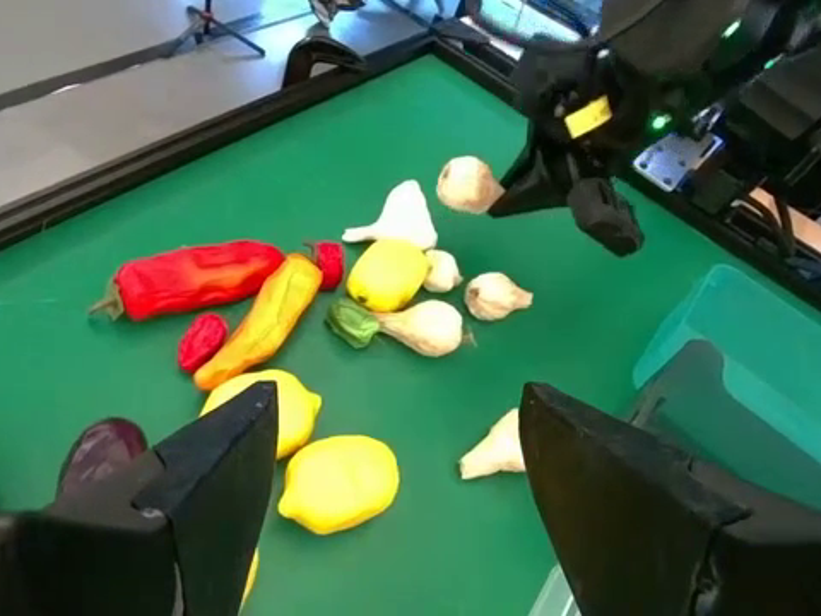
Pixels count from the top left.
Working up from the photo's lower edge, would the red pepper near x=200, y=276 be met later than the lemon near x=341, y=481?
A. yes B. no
A. yes
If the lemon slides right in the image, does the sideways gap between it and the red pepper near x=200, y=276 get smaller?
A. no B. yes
A. no
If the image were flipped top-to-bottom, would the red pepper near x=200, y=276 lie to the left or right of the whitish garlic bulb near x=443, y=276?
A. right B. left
B. left
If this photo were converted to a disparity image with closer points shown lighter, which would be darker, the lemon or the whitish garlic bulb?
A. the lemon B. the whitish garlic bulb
B. the whitish garlic bulb
